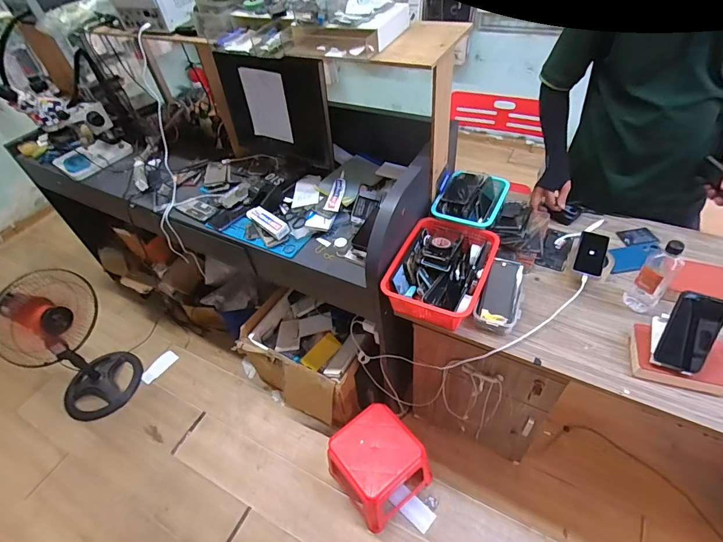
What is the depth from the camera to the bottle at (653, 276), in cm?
87.1
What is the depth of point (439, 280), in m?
0.953
